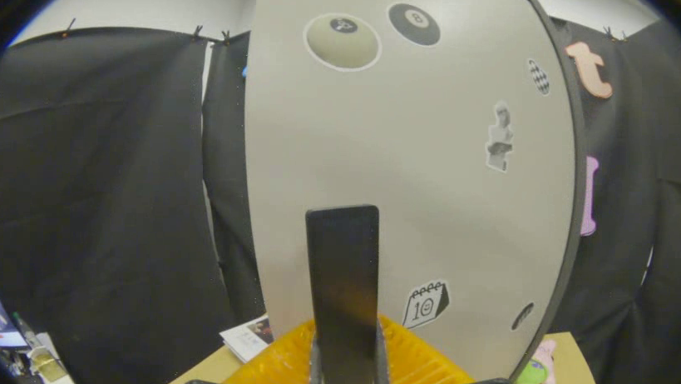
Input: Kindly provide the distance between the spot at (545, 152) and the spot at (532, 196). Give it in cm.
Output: 3.6 cm
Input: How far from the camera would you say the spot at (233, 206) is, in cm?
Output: 93.5 cm
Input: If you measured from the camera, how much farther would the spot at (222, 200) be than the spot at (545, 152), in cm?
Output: 81.3 cm
